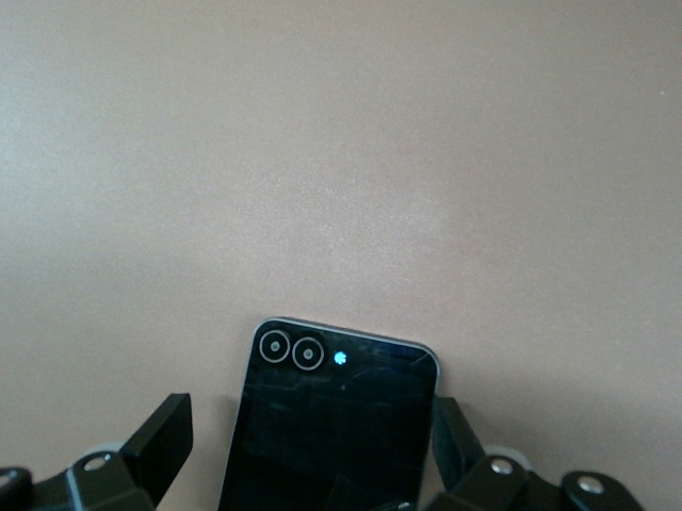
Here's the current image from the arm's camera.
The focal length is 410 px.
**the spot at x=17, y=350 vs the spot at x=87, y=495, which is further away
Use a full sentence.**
For the spot at x=17, y=350 versus the spot at x=87, y=495, the deeper object is the spot at x=17, y=350.

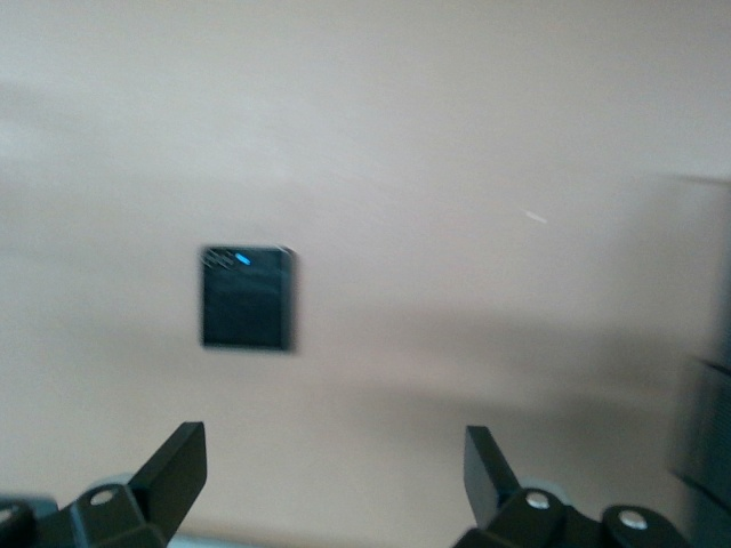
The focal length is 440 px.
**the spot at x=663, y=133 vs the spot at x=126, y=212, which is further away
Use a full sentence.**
For the spot at x=663, y=133 versus the spot at x=126, y=212, the deeper object is the spot at x=126, y=212.

